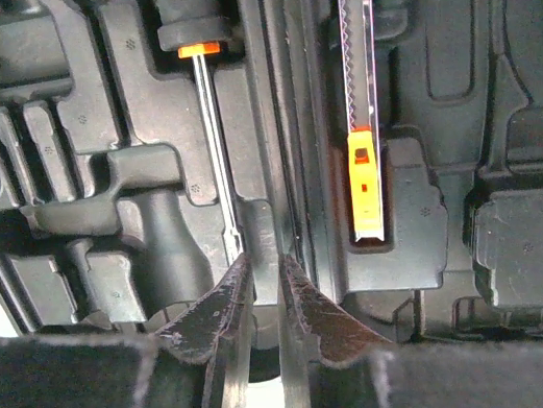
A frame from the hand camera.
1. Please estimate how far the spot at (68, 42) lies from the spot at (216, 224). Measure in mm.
Around 90 millimetres
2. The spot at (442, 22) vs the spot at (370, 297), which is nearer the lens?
The spot at (442, 22)
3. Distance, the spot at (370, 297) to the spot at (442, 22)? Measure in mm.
Around 116 millimetres
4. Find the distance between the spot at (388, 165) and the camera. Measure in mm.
Around 145 millimetres
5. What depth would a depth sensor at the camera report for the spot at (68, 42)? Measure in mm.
Around 149 millimetres
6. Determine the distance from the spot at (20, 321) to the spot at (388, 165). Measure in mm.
Around 190 millimetres
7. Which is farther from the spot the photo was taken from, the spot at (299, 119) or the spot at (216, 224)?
The spot at (216, 224)
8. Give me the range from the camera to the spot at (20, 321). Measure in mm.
Around 200 millimetres
